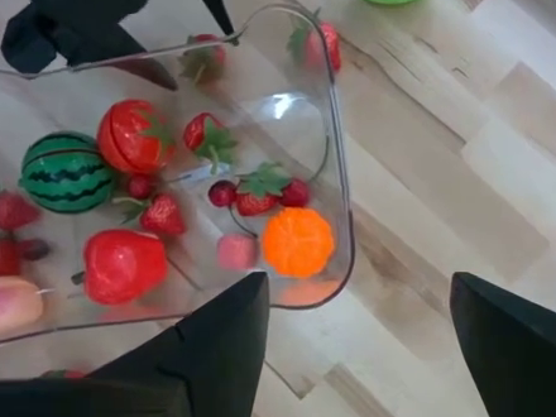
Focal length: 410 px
Would nudging the camera rightward bring the striped watermelon closer to the middle of the view? Answer: no
In photo terms, if a rope tied to the striped watermelon is pulled rightwards, does the striped watermelon move away from the centre or toward the centre? Answer: toward the centre
